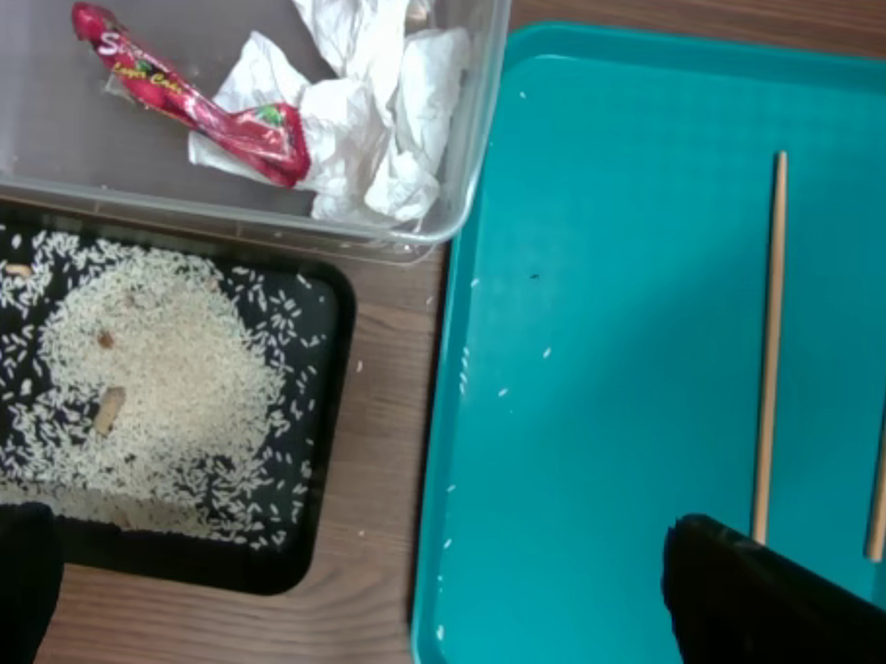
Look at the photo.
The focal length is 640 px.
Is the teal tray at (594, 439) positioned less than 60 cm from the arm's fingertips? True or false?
True

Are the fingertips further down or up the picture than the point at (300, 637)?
Up

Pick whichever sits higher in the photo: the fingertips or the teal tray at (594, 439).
The teal tray at (594, 439)

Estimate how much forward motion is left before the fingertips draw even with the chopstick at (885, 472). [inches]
9.2 in

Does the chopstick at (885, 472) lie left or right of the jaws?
Right

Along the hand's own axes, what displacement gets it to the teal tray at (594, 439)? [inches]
Right: 5.5 in, down: 6.5 in, forward: 9.5 in

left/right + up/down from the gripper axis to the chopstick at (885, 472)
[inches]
Right: 12.6 in, down: 7.2 in

